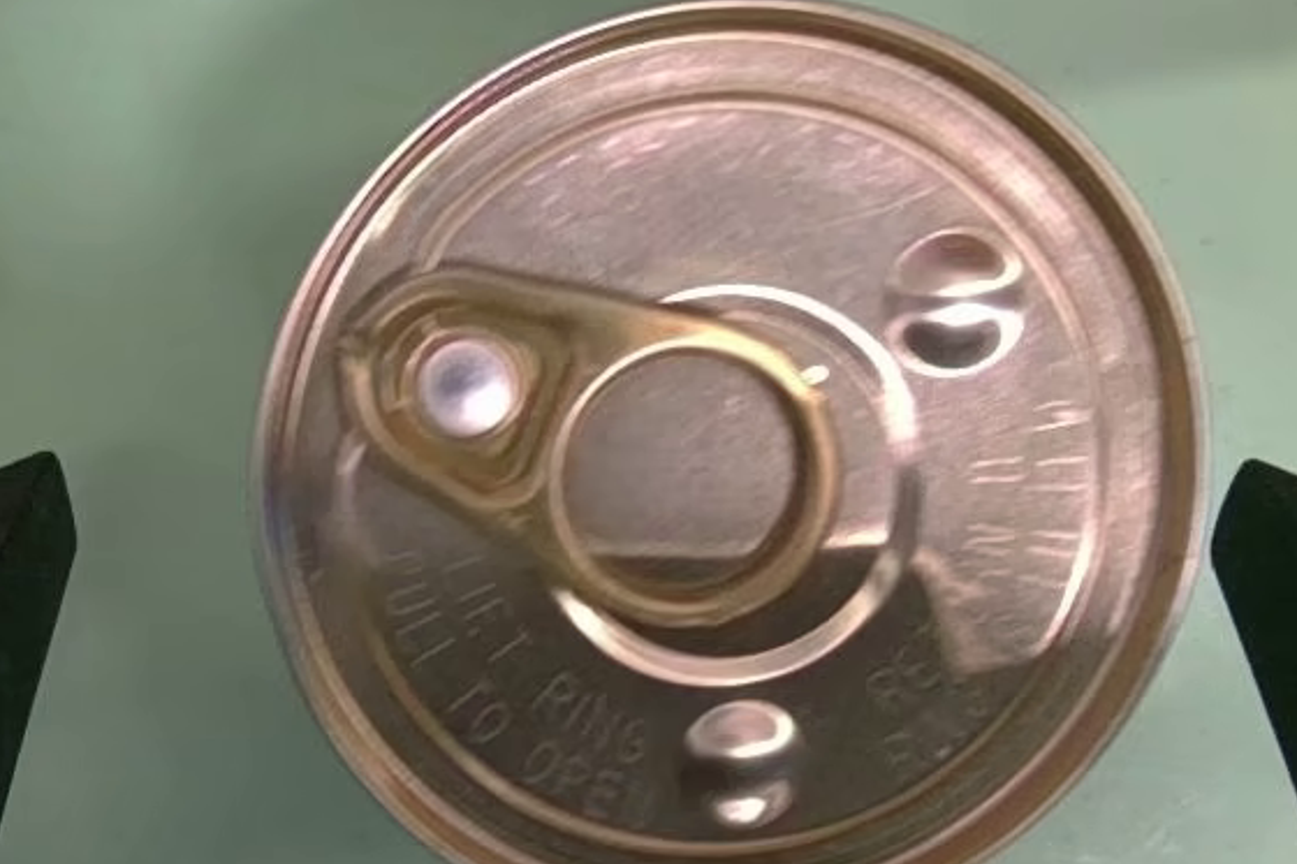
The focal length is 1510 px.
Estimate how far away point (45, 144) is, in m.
0.135
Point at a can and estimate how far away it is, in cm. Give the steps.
Position in the image: (737, 408)
Edges: (255, 467), (1200, 467)
Size in pixels = 1200 − 255 = 945 px
True size ≈ 6.7 cm
Distance = focal length × true size ÷ size in pixels = 1510 × 6.7 ÷ 945 = 10.7 cm
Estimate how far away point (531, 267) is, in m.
0.103
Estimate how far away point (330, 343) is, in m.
0.104
